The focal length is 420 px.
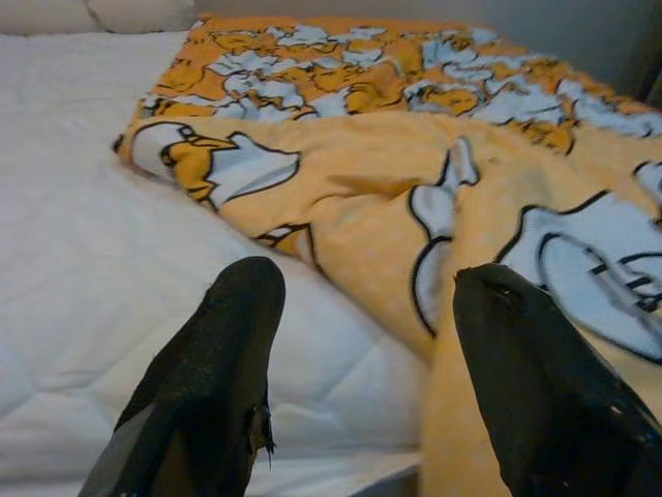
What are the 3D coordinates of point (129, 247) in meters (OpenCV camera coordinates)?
(-0.201, -0.001, 0.409)

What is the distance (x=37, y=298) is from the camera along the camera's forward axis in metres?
0.36

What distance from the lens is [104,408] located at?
30.9 centimetres

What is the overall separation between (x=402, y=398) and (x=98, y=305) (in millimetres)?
263

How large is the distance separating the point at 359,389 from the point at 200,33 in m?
1.04

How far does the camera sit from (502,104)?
2.354 feet

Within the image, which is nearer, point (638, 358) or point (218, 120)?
point (638, 358)

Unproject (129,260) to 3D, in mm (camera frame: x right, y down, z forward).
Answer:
(-194, 11, 396)

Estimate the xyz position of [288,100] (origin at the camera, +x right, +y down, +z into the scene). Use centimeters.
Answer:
(-8.0, -24.9, 70.6)

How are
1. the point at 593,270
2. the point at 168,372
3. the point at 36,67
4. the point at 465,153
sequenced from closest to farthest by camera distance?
1. the point at 168,372
2. the point at 593,270
3. the point at 465,153
4. the point at 36,67

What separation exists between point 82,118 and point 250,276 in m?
0.71

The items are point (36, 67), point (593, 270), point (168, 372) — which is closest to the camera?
point (168, 372)

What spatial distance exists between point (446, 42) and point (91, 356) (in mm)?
1002

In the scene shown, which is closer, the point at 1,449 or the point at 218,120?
the point at 1,449

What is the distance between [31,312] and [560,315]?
0.40m

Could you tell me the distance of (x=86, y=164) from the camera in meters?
0.54

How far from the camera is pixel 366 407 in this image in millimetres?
319

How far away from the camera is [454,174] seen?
40.5 cm

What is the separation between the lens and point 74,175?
512mm

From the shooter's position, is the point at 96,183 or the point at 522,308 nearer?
the point at 522,308

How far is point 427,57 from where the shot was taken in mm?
917

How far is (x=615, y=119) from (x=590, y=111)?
0.139 ft

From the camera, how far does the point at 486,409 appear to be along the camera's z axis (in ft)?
0.27
